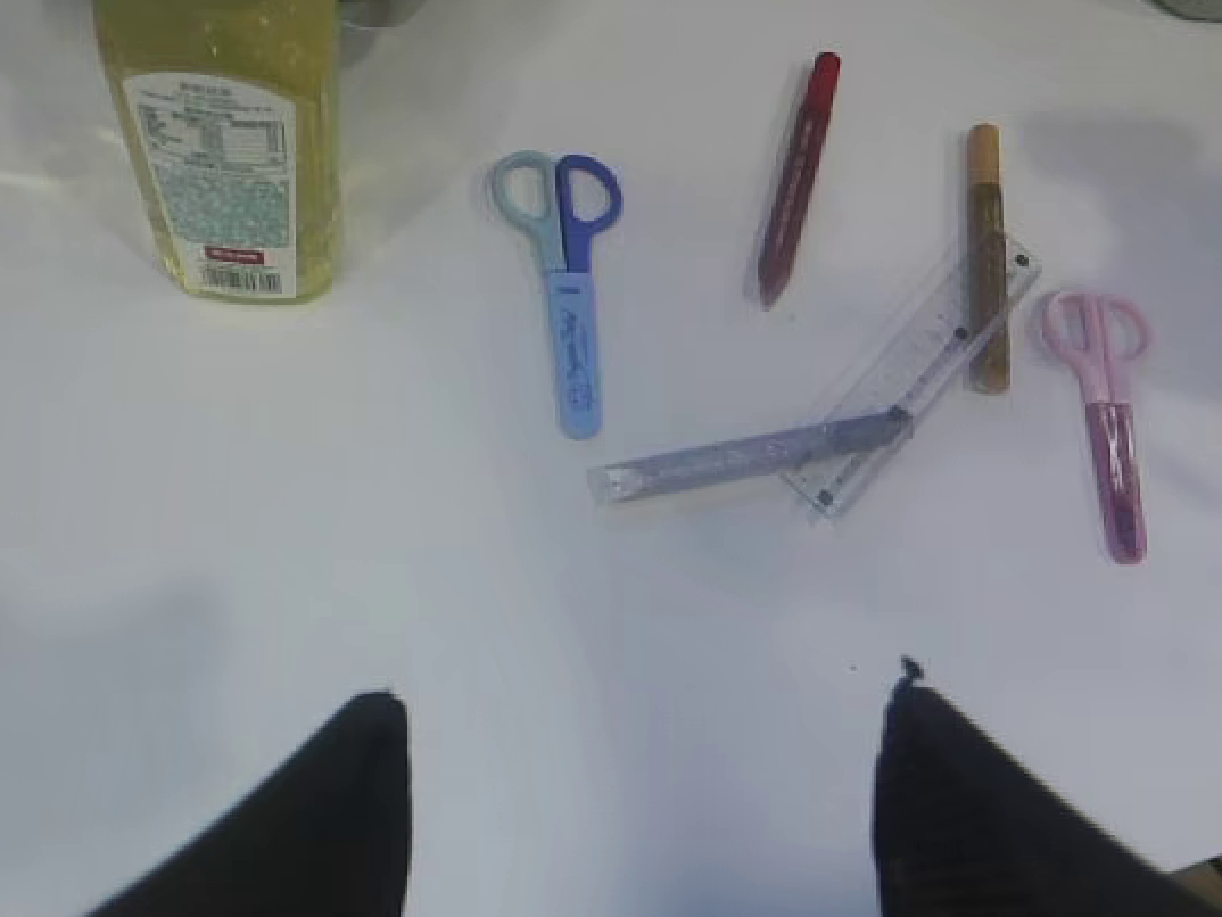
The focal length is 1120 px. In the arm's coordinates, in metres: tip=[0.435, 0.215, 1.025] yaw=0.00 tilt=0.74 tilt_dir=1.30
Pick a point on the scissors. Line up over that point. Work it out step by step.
Scissors: pixel (560, 237)
Spot straight below the gripper: (439, 834)
Error right in the image ~ 0.034 m
Error up in the image ~ 0.225 m
Image right, in the arm's axes = (cos(yaw), sin(yaw)) = (cos(0.00), sin(0.00)) = (1.000, 0.000)
Image up, in the arm's axes = (-sin(yaw), cos(yaw)) = (0.000, 1.000)
Move = error right * image right + error up * image up = 0.034 * (1.000, 0.000) + 0.225 * (0.000, 1.000) = (0.034, 0.225) m
Goal = tip + move = (0.435, 0.215) + (0.034, 0.225) = (0.469, 0.440) m
Distance to move = sqrt(0.034**2 + 0.225**2) = 0.228 m
Lined up to begin with (within 0.02 m)? 0.228 >= 0.02, so no
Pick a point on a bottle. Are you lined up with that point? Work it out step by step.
Bottle: pixel (217, 51)
Spot straight below the gripper: (439, 834)
Error right in the image ~ -0.079 m
Error up in the image ~ 0.188 m
Image right, in the arm's axes = (cos(yaw), sin(yaw)) = (cos(0.00), sin(0.00)) = (1.000, 0.000)
Image up, in the arm's axes = (-sin(yaw), cos(yaw)) = (0.000, 1.000)
Move = error right * image right + error up * image up = -0.079 * (1.000, 0.000) + 0.188 * (0.000, 1.000) = (-0.079, 0.188) m
Goal = tip + move = (0.435, 0.215) + (-0.079, 0.188) = (0.356, 0.403) m
Distance to move = sqrt((-0.079)**2 + 0.188**2) = 0.204 m
Lined up (within 0.02 m)? 0.204 >= 0.02, so no
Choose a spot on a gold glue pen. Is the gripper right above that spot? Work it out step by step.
Gold glue pen: pixel (991, 374)
Spot straight below the gripper: (439, 834)
Error right in the image ~ 0.214 m
Error up in the image ~ 0.183 m
Image right, in the arm's axes = (cos(yaw), sin(yaw)) = (cos(0.00), sin(0.00)) = (1.000, 0.000)
Image up, in the arm's axes = (-sin(yaw), cos(yaw)) = (0.000, 1.000)
Move = error right * image right + error up * image up = 0.214 * (1.000, 0.000) + 0.183 * (0.000, 1.000) = (0.214, 0.183) m
Goal = tip + move = (0.435, 0.215) + (0.214, 0.183) = (0.649, 0.398) m
Distance to move = sqrt(0.214**2 + 0.183**2) = 0.282 m
Lined up (within 0.02 m)? 0.282 >= 0.02, so no
